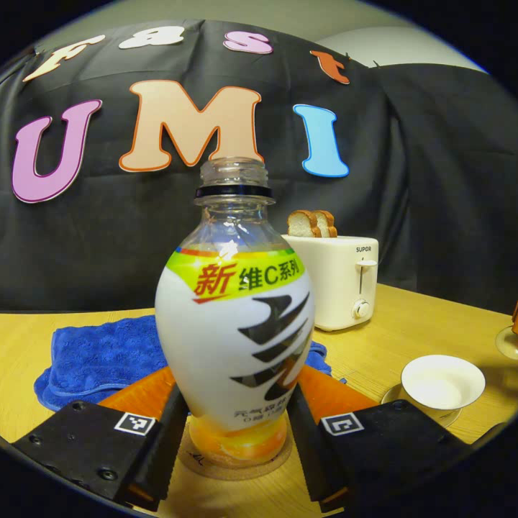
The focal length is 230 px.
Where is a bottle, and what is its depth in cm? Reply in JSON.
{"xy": [234, 293], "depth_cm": 7.3}
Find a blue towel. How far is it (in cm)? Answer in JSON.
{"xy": [106, 355], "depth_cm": 22.0}
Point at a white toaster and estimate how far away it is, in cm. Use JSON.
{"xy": [340, 257], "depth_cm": 30.8}
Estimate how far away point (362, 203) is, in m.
0.703
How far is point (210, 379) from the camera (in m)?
0.079
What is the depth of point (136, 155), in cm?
44.3
